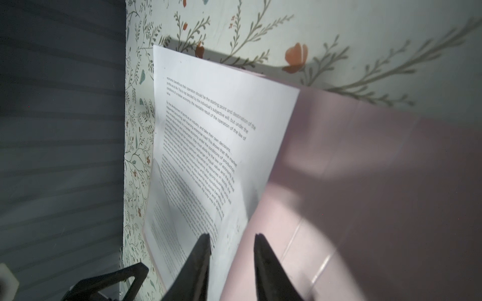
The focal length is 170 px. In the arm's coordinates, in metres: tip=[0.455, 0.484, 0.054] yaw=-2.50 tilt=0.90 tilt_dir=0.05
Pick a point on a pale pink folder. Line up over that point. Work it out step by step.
Pale pink folder: at (377, 171)
Going straight down, the gripper lands at: (268, 222)
Gap right in the image ≈ 0.059 m
Gap up in the image ≈ 0.041 m
Image right, in the arm's axes = (cos(yaw), sin(yaw)) = (cos(-2.50), sin(-2.50)) = (-0.801, -0.598)
Image up, in the arm's axes = (-sin(yaw), cos(yaw)) = (0.598, -0.801)
Move = gap right · image right + gap up · image up = 0.059 · (-0.801, -0.598) + 0.041 · (0.598, -0.801) = (-0.023, -0.068) m
New position = tip + move = (0.455, 0.484) + (-0.023, -0.068) = (0.432, 0.416) m
Length of the move = √((-0.023)² + (-0.068)²) = 0.072 m
Already lined up (within 0.02 m)? 0.072 ≥ 0.02, so no
